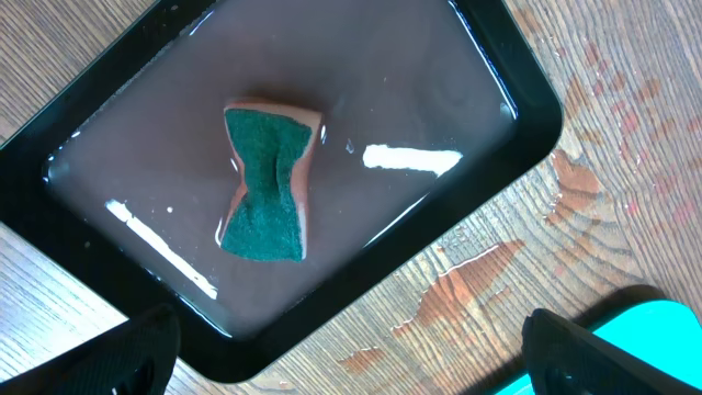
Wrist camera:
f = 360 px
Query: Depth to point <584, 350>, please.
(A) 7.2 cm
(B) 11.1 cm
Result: A
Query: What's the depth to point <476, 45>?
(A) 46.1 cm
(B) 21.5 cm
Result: B
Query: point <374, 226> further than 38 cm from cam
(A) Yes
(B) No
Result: B
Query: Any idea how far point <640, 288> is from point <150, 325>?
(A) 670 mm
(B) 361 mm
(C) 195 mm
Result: B
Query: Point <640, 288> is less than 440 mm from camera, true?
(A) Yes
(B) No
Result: A
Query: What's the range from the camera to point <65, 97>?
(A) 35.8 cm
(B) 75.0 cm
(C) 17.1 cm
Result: C
